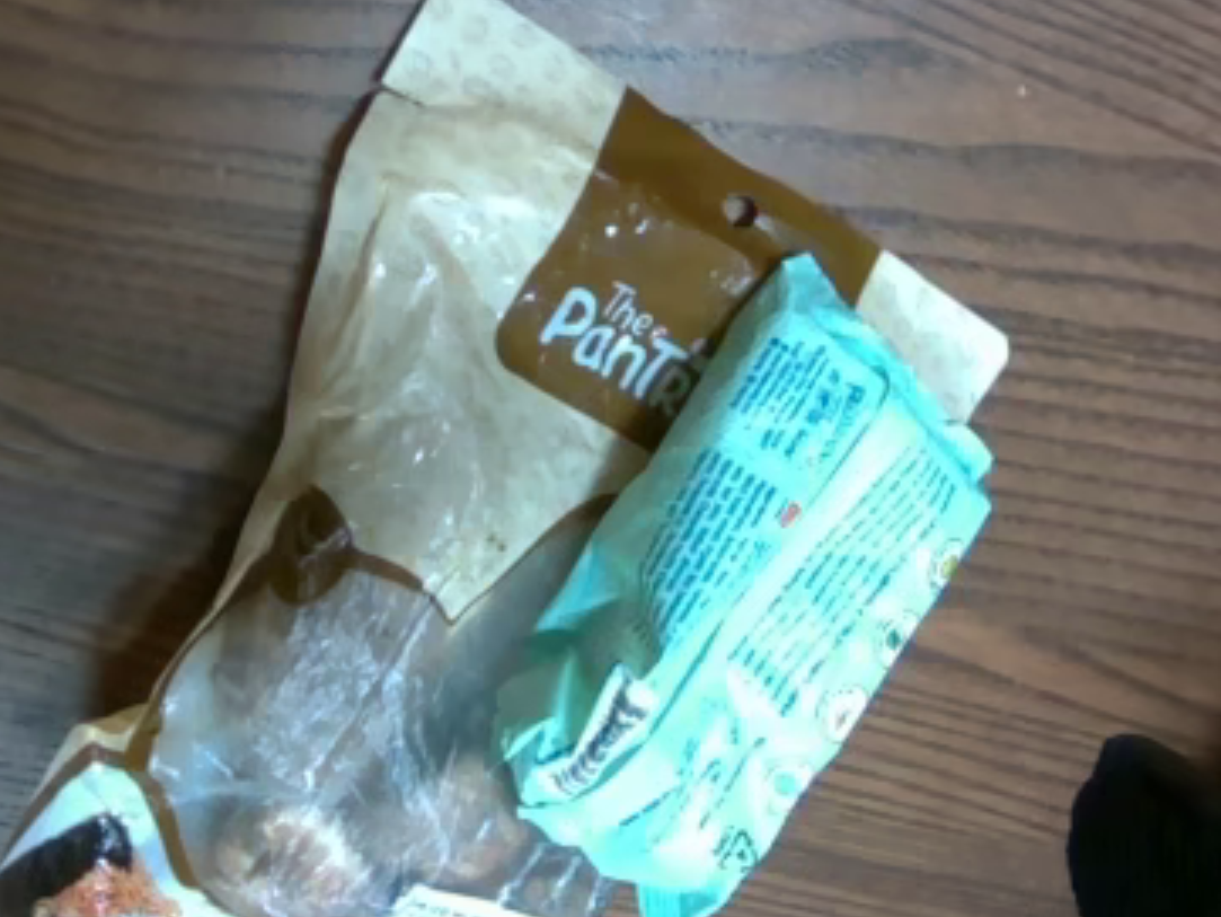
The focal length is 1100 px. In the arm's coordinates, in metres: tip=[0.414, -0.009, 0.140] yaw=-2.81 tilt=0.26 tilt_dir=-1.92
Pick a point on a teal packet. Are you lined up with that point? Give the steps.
Teal packet: pixel (766, 563)
Spot straight below the gripper: (379, 431)
Offset right in the picture ≈ 0.074 m
Offset up in the picture ≈ -0.027 m
Picture right, in the arm's axes = (cos(yaw), sin(yaw)) = (cos(-2.81), sin(-2.81)) = (-0.946, -0.326)
Picture up, in the arm's axes = (-sin(yaw), cos(yaw)) = (0.326, -0.946)
Move = offset right · picture right + offset up · picture up = 0.074 · (-0.946, -0.326) + (-0.027) · (0.326, -0.946) = (-0.079, 0.001) m
Goal = tip + move = (0.414, -0.009) + (-0.079, 0.001) = (0.335, -0.008) m
Length of the move = √((-0.079)² + 0.001²) = 0.079 m
Lined up (within 0.02 m)? 0.079 ≥ 0.02, so no
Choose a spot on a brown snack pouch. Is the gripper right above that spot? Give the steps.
Brown snack pouch: pixel (556, 238)
Spot straight below the gripper: (379, 431)
Offset right in the picture ≈ 0.036 m
Offset up in the picture ≈ 0.034 m
Picture right, in the arm's axes = (cos(yaw), sin(yaw)) = (cos(-2.81), sin(-2.81)) = (-0.946, -0.326)
Picture up, in the arm's axes = (-sin(yaw), cos(yaw)) = (0.326, -0.946)
Move = offset right · picture right + offset up · picture up = 0.036 · (-0.946, -0.326) + 0.034 · (0.326, -0.946) = (-0.023, -0.044) m
Goal = tip + move = (0.414, -0.009) + (-0.023, -0.044) = (0.391, -0.053) m
Length of the move = √((-0.023)² + (-0.044)²) = 0.050 m
Lined up (within 0.02 m)? 0.050 ≥ 0.02, so no
